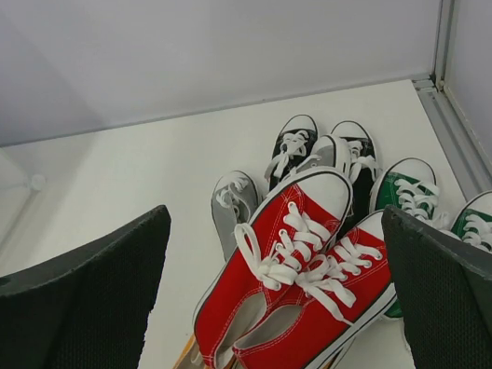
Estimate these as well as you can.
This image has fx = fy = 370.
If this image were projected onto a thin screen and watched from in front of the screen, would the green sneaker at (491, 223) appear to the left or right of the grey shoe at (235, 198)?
right
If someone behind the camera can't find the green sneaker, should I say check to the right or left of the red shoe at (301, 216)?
right
